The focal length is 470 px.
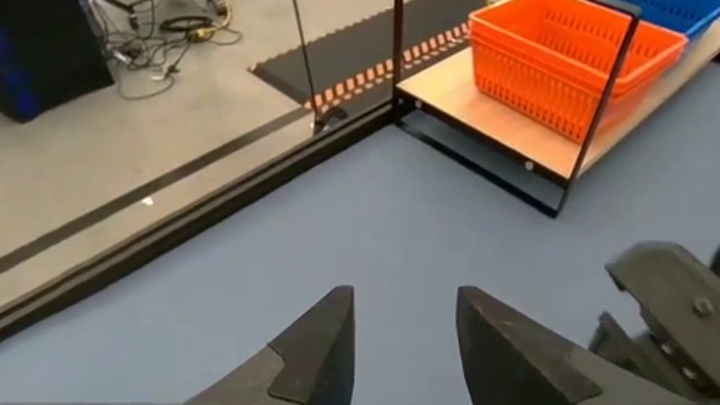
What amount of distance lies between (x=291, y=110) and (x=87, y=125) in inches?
35.07

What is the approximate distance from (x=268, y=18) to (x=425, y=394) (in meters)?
2.81

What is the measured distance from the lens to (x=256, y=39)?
2576 mm

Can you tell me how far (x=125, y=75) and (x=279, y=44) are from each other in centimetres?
78.8

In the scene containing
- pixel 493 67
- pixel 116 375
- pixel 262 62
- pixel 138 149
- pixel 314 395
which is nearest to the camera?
pixel 314 395

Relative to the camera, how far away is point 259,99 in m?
2.16

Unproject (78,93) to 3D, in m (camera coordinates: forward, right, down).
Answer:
(2.223, -1.318, -0.510)

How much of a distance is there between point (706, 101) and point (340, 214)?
1.480ft

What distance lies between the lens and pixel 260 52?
8.138 ft

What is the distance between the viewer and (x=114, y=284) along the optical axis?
37.4cm

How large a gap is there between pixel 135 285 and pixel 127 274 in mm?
14

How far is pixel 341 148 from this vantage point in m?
0.48

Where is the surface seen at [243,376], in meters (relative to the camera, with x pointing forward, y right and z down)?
(0.063, -0.016, 0.024)

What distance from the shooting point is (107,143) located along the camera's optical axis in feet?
6.43

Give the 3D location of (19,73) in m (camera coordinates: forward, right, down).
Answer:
(2.017, -1.446, -0.548)

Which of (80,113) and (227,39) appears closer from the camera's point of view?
(80,113)

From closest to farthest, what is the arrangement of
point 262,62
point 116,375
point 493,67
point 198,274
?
point 116,375 < point 198,274 < point 493,67 < point 262,62

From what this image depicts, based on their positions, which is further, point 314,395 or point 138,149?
point 138,149

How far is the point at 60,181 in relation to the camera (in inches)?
71.06

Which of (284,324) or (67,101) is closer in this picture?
(284,324)

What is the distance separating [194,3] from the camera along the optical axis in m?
2.94

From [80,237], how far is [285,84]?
1114mm

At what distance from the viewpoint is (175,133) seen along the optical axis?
1.99 m
